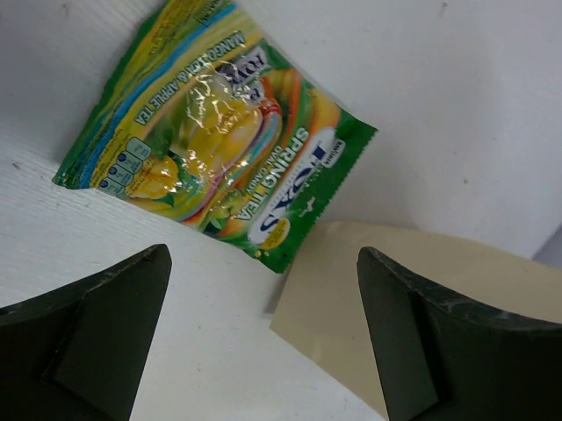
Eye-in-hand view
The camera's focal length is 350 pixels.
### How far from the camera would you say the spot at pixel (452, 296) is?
8.9 centimetres

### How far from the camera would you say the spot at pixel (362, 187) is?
31.7 centimetres

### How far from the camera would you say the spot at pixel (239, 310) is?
31.4 centimetres

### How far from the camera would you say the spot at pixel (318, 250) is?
30.2 centimetres

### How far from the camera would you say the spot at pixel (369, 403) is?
24.2 centimetres

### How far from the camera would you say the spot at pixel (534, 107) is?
40.2 centimetres

